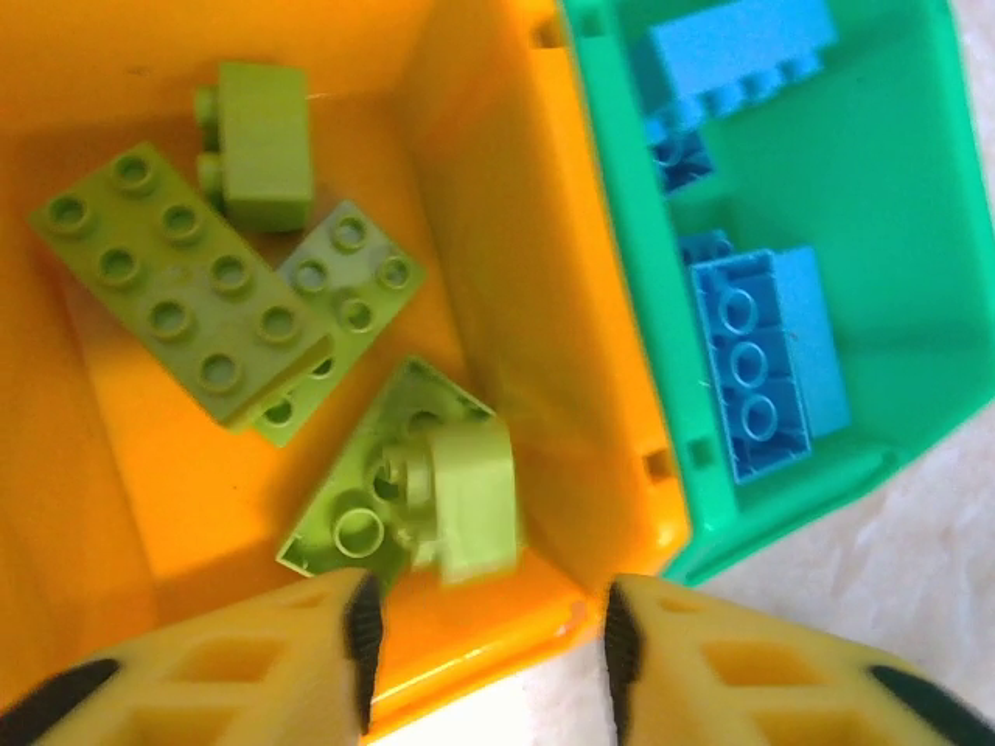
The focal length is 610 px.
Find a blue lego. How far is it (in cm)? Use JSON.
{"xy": [754, 381], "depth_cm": 18.2}
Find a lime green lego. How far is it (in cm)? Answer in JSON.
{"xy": [254, 163], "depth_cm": 13.8}
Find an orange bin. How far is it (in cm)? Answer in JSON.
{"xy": [146, 516], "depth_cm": 15.6}
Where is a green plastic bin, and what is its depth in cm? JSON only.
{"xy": [855, 167], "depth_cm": 18.2}
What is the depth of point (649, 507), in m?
0.125
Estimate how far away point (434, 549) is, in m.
0.142
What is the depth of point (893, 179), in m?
0.174
